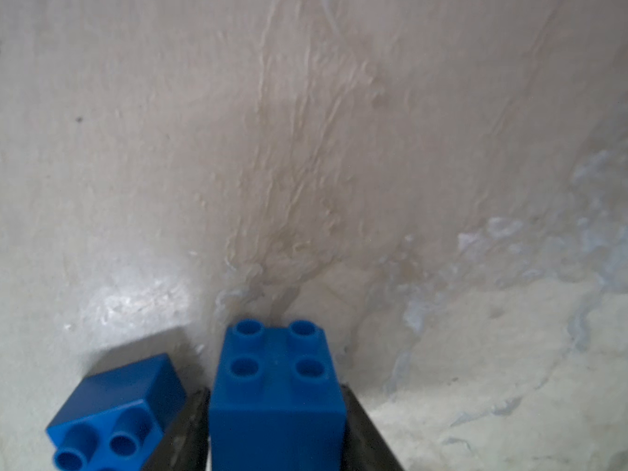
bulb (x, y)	Not in this picture
can see the held brick	Yes
loose brick position in the image	(116, 420)
pixel (69, 160) range from camera	7.9 cm
